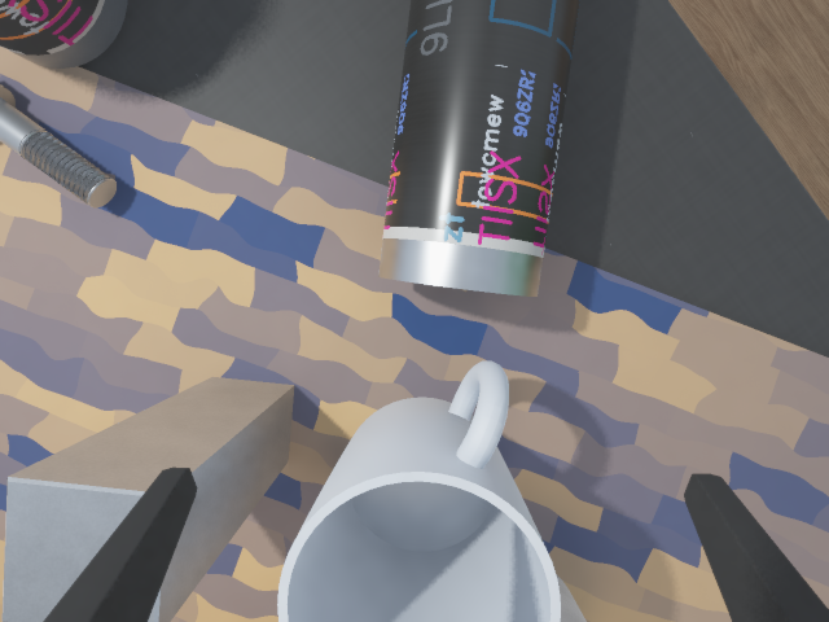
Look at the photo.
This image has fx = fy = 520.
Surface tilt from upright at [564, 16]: 42 degrees
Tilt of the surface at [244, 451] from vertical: 0 degrees
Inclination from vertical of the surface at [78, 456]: 0 degrees
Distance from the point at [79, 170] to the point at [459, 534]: 236 millimetres
